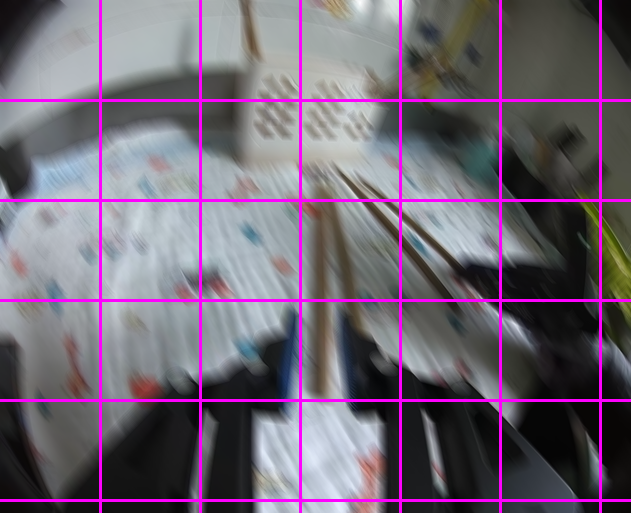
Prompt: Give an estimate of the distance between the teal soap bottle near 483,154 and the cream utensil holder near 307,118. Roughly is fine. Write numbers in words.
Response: Forty-five centimetres

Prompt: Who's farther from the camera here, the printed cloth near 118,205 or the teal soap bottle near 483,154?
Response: The teal soap bottle

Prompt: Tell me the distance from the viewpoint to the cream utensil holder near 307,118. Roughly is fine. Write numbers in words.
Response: Twenty-six centimetres

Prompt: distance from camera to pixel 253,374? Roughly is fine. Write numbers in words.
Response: Seven centimetres

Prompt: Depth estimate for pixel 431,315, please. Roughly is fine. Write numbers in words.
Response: Twenty centimetres

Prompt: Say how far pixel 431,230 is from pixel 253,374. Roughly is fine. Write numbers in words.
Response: Twenty-eight centimetres

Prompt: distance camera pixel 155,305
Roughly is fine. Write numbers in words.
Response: Fifteen centimetres

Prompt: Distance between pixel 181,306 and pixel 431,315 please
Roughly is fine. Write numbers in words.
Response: Twenty-one centimetres

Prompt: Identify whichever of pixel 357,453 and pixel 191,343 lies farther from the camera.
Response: Pixel 191,343

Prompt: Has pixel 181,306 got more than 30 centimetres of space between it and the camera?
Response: No

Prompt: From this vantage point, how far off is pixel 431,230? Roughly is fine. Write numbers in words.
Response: Twenty-nine centimetres

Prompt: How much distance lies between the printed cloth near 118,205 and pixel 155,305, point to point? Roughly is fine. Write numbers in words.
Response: Fourteen centimetres

